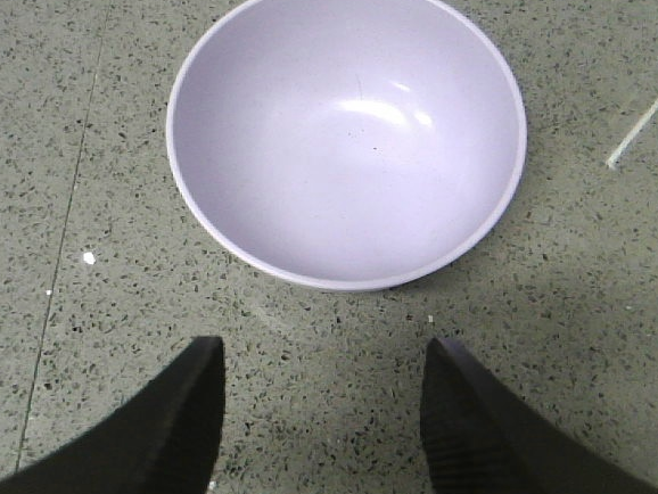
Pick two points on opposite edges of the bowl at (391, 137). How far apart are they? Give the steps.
Real size ≈ 13.1 cm
Opposite edges: (166, 137), (525, 137)
Apparent size = 525 − 166 = 359 px
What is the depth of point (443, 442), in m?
0.11
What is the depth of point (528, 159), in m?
0.27
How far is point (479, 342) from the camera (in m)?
0.24
